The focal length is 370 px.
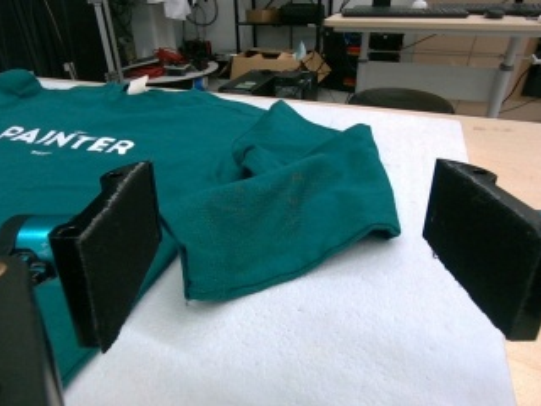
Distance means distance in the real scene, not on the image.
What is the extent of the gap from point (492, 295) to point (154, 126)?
0.343 meters

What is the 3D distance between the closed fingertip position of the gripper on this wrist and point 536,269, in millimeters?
61

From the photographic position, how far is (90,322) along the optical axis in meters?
0.075

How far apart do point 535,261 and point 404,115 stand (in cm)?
35.4

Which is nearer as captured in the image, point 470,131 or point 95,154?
point 95,154

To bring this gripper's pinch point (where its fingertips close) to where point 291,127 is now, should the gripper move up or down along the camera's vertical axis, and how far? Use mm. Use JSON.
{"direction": "up", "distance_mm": 77}

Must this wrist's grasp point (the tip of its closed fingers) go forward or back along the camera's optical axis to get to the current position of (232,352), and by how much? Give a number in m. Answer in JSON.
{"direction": "forward", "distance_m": 0.038}

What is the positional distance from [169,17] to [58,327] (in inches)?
110.93

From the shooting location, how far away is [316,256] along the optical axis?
196mm

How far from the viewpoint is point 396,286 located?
0.183 meters

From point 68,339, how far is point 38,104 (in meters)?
0.373

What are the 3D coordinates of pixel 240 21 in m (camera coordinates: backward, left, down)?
(-2.912, 0.236, -1.449)

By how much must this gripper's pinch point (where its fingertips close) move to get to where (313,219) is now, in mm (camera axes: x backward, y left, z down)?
(-112, -20, 3)

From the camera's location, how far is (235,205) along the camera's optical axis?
20.1cm

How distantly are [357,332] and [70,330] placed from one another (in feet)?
0.409

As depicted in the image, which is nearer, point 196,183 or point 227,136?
point 196,183

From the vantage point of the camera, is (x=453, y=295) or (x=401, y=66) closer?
(x=453, y=295)

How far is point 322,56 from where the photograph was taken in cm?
247.1

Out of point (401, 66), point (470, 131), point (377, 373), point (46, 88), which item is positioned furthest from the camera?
point (401, 66)

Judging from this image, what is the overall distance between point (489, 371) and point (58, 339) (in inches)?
6.92

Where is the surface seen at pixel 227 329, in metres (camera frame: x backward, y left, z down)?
(-0.162, 0.019, 0.055)

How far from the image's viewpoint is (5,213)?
0.233m

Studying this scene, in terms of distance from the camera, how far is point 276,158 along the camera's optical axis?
28.8 cm

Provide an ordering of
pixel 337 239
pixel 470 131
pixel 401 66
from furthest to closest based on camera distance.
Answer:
pixel 401 66
pixel 470 131
pixel 337 239

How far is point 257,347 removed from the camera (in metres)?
0.153

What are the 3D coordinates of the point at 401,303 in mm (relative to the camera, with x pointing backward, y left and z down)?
(-174, -62, 47)

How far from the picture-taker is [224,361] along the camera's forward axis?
5.83 inches
